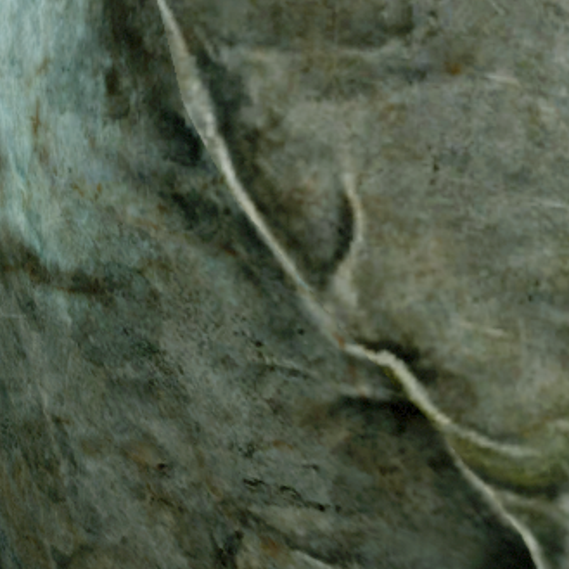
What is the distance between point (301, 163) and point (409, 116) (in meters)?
0.18

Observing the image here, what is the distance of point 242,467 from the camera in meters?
1.03

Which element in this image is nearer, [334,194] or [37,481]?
[334,194]

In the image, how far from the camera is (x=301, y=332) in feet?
2.83

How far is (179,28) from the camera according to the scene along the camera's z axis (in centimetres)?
78

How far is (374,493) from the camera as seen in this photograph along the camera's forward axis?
92cm

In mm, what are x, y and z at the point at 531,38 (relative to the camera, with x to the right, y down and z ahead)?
(396, -402, 905)

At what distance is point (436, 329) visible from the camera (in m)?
0.85

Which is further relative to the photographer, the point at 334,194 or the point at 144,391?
the point at 144,391

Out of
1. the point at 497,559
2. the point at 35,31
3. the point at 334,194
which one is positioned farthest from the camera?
the point at 35,31

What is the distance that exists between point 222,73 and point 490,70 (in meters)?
0.43

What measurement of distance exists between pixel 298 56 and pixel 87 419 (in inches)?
34.8

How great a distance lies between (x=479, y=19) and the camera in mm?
882

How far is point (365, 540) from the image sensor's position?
3.15ft

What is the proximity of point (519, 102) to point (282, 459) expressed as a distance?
69 centimetres

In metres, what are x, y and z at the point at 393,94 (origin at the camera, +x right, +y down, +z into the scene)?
(0.16, -0.30, 0.84)

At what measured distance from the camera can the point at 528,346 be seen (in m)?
0.88

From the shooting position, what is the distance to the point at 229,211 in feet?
2.70

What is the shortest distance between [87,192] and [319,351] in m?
0.50

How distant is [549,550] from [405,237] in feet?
1.48

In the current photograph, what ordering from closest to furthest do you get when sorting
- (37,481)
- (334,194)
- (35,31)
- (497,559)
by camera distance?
(334,194) → (497,559) → (35,31) → (37,481)

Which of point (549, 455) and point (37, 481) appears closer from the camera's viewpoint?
point (549, 455)

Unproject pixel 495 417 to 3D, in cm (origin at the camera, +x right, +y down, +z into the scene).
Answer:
(29, 18, 86)
